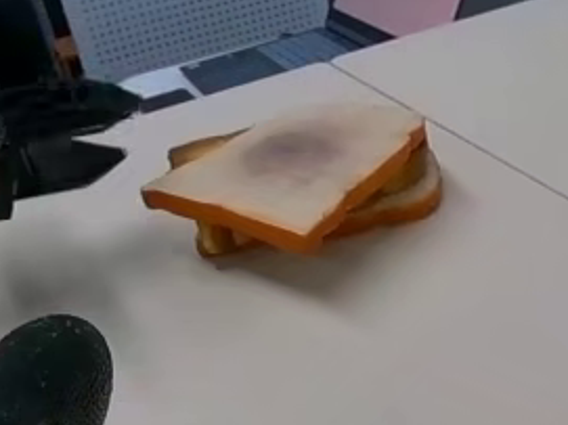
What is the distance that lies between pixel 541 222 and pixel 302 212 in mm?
126

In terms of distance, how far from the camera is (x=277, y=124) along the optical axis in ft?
1.606

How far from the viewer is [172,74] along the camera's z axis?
1273 millimetres

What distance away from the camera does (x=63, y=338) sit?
0.097 m

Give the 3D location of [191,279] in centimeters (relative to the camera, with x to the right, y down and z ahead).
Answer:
(-4.9, 3.6, 43.6)

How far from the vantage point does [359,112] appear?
0.487m

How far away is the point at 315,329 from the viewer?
14.87 inches

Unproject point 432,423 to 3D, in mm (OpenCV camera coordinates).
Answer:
(56, 81, 305)

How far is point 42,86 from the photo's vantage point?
16.04 inches

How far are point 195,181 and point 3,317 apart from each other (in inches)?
4.82

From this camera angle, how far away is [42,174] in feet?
1.348

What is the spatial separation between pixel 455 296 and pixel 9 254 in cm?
26.5

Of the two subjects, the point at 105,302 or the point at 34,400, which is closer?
the point at 34,400

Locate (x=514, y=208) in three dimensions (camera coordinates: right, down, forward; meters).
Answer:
(0.123, -0.001, 0.444)

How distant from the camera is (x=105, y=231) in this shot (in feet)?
1.639

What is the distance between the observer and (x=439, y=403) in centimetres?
31.5

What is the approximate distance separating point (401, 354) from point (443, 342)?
0.063 feet

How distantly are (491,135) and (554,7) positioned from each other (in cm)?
26.4

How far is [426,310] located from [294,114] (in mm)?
175
